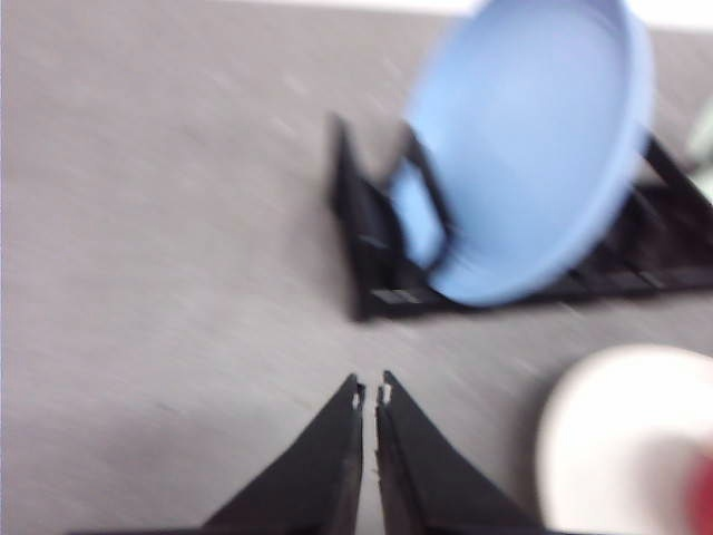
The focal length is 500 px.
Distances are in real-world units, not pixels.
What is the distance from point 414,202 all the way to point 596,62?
0.15 m

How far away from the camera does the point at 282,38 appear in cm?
58.0

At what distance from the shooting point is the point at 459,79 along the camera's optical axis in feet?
1.21

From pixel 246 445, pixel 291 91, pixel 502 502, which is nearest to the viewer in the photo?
pixel 502 502

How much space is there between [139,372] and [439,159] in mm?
250

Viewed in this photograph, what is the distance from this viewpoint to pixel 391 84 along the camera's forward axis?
1.799 feet

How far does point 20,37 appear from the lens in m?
0.51

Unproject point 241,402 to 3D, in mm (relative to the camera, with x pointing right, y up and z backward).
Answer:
(-74, -77, -288)

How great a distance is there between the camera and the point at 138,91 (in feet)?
1.55

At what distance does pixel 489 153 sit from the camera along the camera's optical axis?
34.3 centimetres

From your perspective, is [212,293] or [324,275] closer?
[212,293]

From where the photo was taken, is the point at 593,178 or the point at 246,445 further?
the point at 246,445

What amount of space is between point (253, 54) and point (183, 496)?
45.5 cm

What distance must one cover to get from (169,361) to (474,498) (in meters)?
0.26

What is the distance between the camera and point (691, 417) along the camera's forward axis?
314mm

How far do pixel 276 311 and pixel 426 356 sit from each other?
0.334 ft

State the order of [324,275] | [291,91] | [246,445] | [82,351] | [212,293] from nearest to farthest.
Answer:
[246,445] → [82,351] → [212,293] → [324,275] → [291,91]

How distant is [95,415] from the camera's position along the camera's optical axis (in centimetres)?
27.3

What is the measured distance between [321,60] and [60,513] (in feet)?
1.57

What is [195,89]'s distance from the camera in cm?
49.0

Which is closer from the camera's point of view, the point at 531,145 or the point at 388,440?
the point at 388,440

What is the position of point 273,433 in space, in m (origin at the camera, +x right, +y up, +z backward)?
(-0.054, -0.091, -0.279)

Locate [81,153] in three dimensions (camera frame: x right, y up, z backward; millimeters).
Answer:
(-232, 91, -408)
